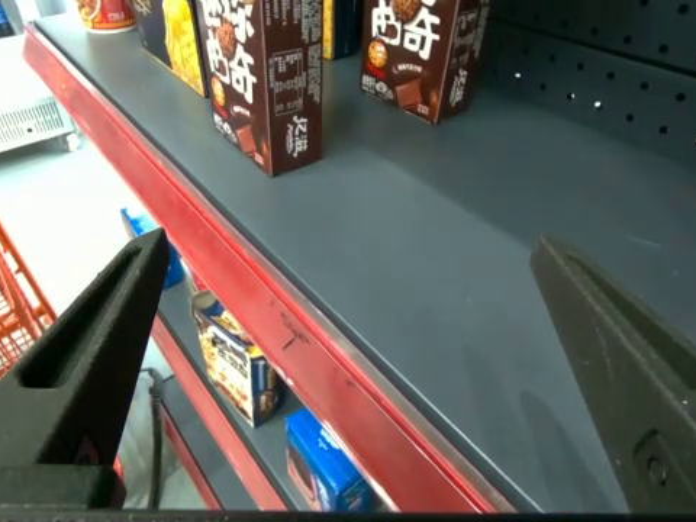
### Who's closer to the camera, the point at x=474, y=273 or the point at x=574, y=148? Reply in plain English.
Of the point at x=474, y=273 and the point at x=574, y=148, the lower depth value goes to the point at x=474, y=273.

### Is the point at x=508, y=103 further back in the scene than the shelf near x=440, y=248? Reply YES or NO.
YES

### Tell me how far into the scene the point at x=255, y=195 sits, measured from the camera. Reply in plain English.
From the lens, the point at x=255, y=195 is about 32.2 cm away.

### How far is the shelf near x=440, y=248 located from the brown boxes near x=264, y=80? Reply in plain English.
The direct distance between the shelf near x=440, y=248 and the brown boxes near x=264, y=80 works out to 14.9 cm.

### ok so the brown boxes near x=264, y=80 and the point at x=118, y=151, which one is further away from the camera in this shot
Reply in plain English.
In this photo, of the brown boxes near x=264, y=80 and the point at x=118, y=151, the more distant one is the point at x=118, y=151.

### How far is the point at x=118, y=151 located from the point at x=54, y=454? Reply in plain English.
The direct distance between the point at x=118, y=151 and the point at x=54, y=454 works out to 39.6 cm.

